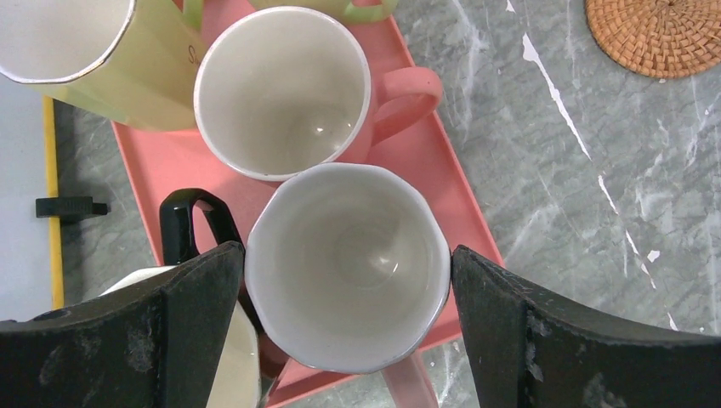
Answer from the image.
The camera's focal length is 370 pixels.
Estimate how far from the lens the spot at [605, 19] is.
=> 254 mm
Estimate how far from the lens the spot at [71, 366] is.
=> 62 mm
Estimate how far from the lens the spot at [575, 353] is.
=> 63 mm
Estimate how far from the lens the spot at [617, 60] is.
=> 252 mm
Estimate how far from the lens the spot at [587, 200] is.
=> 249 mm
